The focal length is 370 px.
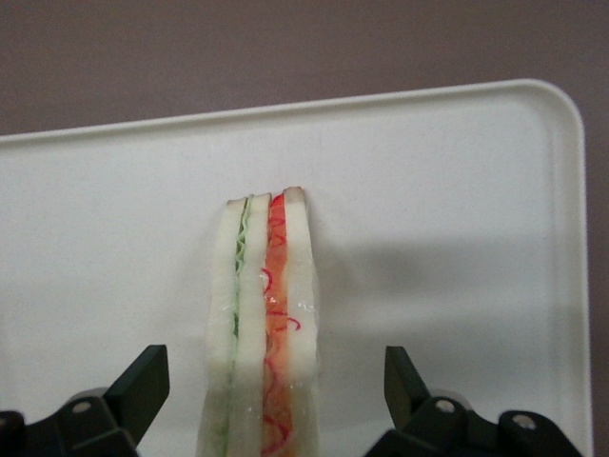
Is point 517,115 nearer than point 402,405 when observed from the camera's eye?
No

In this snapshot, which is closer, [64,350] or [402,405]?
[402,405]

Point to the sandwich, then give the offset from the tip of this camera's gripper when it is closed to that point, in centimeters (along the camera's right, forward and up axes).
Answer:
(265, 325), offset (-0.5, -1.0, 1.4)

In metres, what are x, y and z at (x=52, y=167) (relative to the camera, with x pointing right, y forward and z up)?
(-0.156, 0.224, 0.041)

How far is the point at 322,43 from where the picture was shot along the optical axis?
21.6cm

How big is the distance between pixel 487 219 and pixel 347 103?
0.110 meters

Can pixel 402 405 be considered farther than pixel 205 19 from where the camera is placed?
No

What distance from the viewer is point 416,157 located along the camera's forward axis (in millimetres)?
221

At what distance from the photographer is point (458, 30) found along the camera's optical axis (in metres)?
0.214

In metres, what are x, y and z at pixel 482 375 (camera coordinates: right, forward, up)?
(0.112, 0.233, -0.090)

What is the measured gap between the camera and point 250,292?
0.530ft

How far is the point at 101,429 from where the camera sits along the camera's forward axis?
9.5cm

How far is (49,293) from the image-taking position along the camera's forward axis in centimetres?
23.2

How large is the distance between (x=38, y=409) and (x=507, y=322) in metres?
0.306

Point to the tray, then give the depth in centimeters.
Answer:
[457,239], 22.5 centimeters

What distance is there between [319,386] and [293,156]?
0.475ft

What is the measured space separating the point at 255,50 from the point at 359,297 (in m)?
0.161

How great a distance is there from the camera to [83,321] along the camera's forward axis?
23.4cm

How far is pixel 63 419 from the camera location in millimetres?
100
